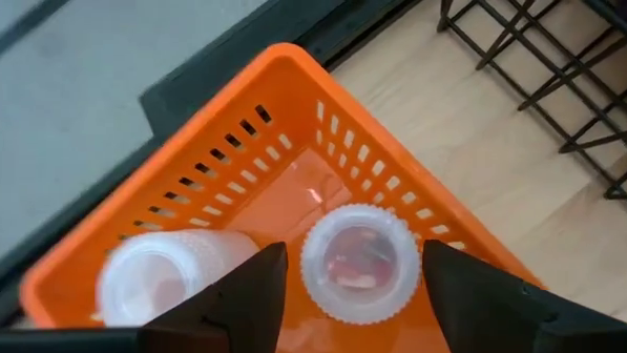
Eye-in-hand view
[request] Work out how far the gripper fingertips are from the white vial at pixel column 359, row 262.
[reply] I estimate 1.3 centimeters.
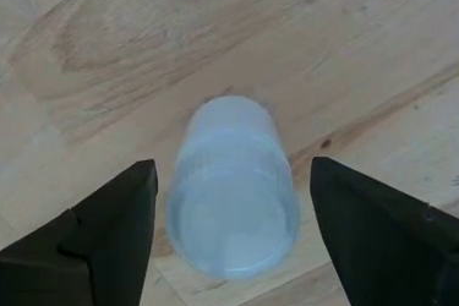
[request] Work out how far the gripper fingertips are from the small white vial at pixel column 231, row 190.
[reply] I estimate 1.3 centimeters.
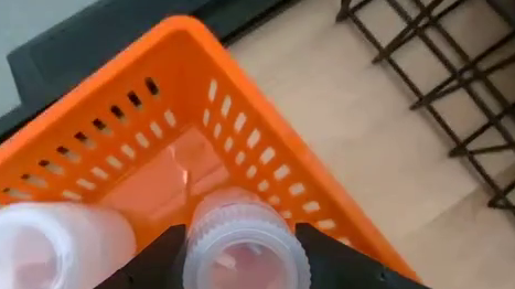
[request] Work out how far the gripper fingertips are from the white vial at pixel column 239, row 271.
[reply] I estimate 2.0 centimeters.
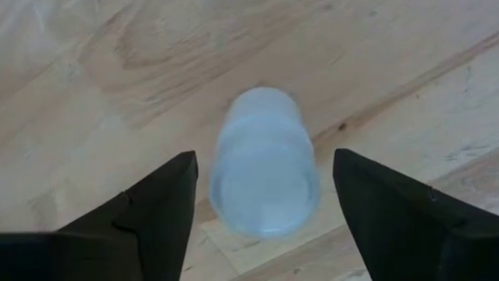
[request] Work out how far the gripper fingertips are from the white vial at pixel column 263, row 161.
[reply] I estimate 1.5 centimeters.
